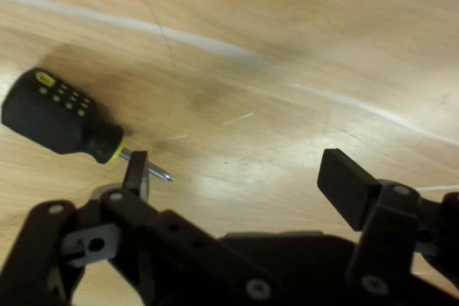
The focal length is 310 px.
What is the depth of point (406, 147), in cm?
21.5
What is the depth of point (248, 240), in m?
0.091
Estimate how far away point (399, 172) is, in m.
0.228
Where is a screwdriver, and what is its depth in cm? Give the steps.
Pixel: (51, 114)
Opposite edges: (55, 152), (84, 94)
Apparent size = sqrt((84 - 55)**2 + (152 - 94)**2) = 65 px
True size ~ 3.3 cm
Distance = focal length * true size / apparent size = 310 * 3.3 / 65 = 15.7 cm
